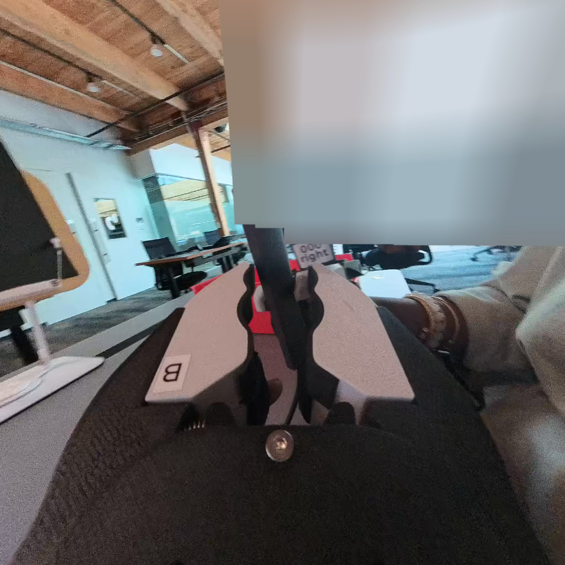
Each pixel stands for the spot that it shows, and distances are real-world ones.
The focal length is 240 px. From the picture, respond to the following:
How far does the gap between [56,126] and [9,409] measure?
5.580 metres

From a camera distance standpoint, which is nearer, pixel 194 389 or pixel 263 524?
pixel 263 524

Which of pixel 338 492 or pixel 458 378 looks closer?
pixel 338 492

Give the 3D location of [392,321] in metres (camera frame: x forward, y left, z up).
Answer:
(0.086, -0.040, -0.014)

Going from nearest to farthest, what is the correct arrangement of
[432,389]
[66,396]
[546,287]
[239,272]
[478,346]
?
[432,389]
[239,272]
[546,287]
[478,346]
[66,396]

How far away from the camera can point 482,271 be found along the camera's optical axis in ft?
8.655

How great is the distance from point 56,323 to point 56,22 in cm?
380.1

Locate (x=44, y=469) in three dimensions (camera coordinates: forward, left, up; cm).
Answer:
(23.1, 23.2, -18.2)

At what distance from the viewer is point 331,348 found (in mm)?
76

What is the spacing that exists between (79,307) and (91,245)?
1145 mm

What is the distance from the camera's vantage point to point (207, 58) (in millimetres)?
3538

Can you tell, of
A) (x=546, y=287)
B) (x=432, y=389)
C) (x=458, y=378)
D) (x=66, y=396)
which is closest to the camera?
(x=432, y=389)

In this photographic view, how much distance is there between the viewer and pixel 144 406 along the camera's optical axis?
0.199ft

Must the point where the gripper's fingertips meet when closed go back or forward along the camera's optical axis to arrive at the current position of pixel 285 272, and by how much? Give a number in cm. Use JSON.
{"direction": "back", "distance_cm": 1.8}

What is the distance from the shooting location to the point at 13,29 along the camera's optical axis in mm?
2601

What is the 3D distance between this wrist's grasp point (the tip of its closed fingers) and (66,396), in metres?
0.424

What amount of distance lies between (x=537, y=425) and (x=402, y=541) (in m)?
0.246

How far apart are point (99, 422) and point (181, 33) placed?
4597 millimetres

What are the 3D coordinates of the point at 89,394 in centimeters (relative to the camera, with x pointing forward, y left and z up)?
(34.8, 28.4, -16.4)

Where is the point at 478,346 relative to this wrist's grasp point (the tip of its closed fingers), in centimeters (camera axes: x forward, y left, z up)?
(12.4, -22.2, -8.2)

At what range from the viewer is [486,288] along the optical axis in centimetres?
30.0

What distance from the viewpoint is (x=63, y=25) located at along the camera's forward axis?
8.352 feet

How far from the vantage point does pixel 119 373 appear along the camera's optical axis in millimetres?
68

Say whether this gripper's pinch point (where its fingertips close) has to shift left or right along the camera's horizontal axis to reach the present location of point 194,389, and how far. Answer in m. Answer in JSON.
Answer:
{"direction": "left", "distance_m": 0.023}

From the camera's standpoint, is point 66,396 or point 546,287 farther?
point 66,396

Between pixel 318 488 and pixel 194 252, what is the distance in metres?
3.045

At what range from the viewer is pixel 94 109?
4.034 meters
